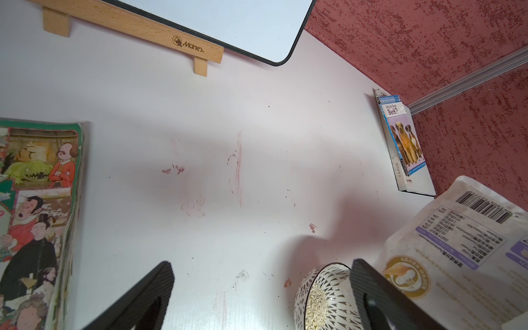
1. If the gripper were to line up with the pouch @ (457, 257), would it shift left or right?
right
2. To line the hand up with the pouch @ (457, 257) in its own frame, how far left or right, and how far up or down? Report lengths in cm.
right: 19.0 cm and down: 6.9 cm
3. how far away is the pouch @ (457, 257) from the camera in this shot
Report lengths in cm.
around 18.0 cm
